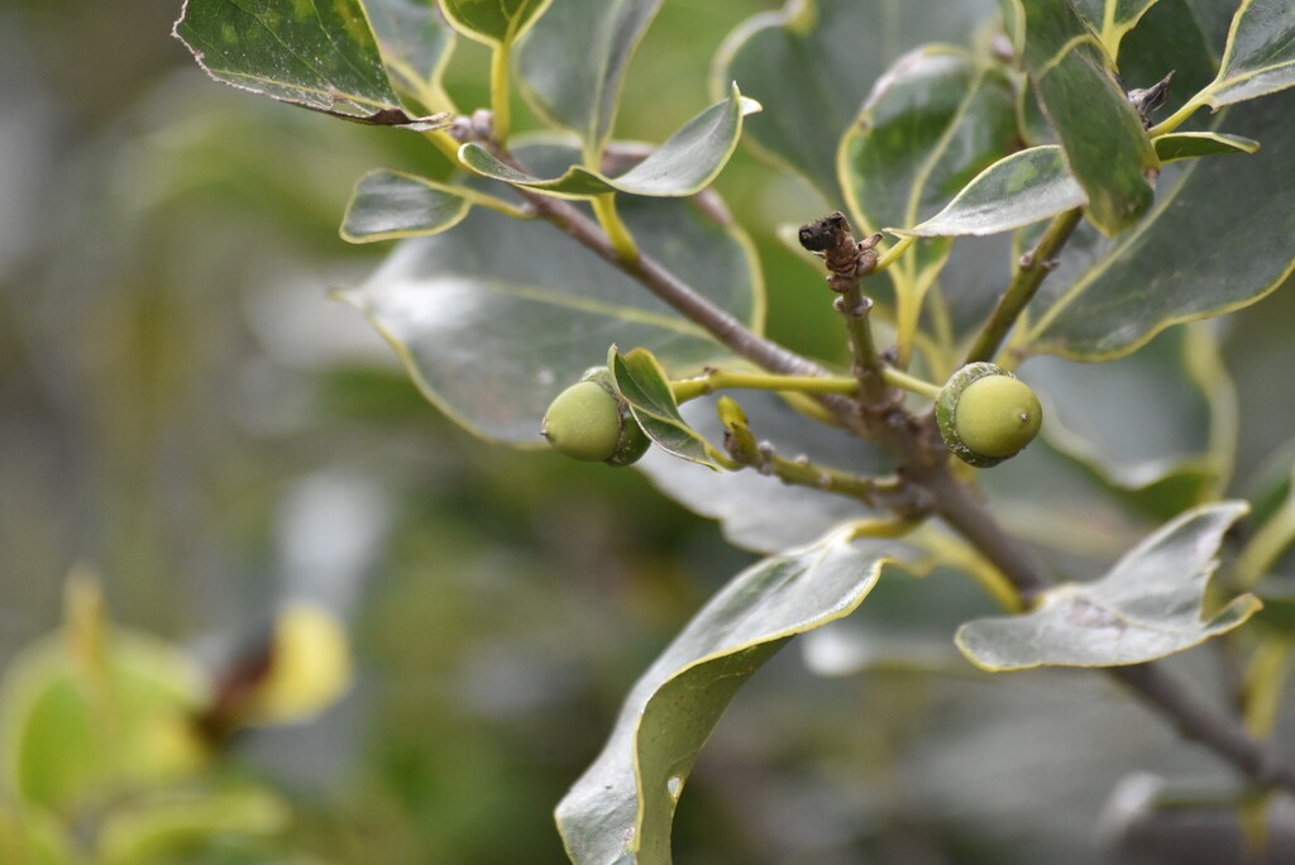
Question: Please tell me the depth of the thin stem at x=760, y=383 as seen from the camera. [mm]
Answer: 253mm

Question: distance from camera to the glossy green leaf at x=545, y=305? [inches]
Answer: 11.9in

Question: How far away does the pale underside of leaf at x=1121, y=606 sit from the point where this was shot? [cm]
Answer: 26.6cm

